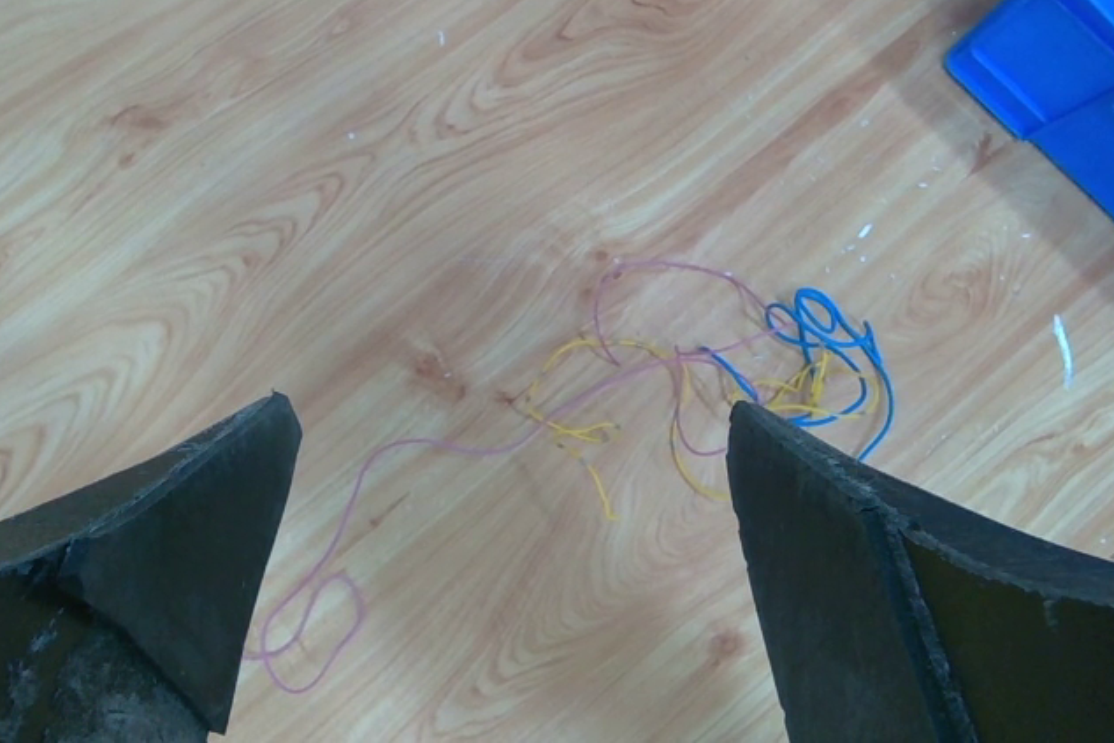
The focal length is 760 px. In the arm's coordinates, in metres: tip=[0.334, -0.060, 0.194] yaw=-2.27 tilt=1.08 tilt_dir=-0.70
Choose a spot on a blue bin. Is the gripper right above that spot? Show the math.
Blue bin: at (1104, 58)
Where the gripper would land: (507, 450)
Gap right in the image ~ 0.240 m
Gap up in the image ~ 0.156 m
Image right, in the arm's axes = (cos(yaw), sin(yaw)) = (cos(-2.27), sin(-2.27)) = (-0.644, -0.765)
Image up, in the arm's axes = (-sin(yaw), cos(yaw)) = (0.765, -0.644)
Move = gap right * image right + gap up * image up = 0.240 * (-0.644, -0.765) + 0.156 * (0.765, -0.644) = (-0.035, -0.284) m
New position = tip + move = (0.334, -0.060) + (-0.035, -0.284) = (0.299, -0.344) m
Distance to move = sqrt((-0.035)**2 + (-0.284)**2) = 0.286 m
Lined up (within 0.02 m)? 0.286 >= 0.02, so no
